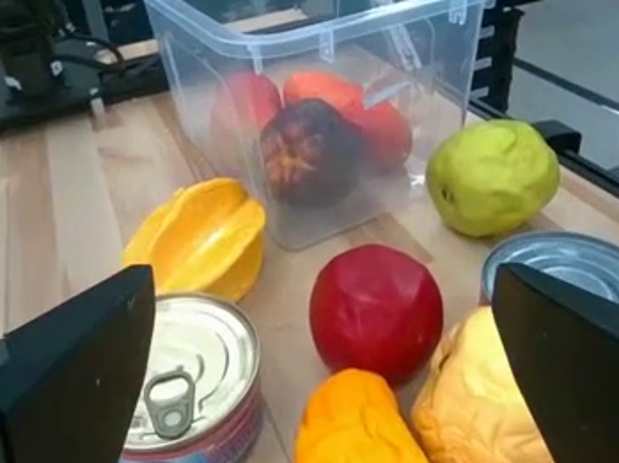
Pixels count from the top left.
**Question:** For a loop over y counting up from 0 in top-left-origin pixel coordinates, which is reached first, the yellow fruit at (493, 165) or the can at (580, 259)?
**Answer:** the yellow fruit

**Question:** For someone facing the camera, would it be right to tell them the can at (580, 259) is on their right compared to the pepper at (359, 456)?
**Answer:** no

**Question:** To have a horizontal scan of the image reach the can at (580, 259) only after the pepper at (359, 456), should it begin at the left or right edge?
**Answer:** left

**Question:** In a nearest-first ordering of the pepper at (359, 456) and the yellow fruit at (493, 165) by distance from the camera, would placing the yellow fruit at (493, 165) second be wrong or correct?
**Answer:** correct

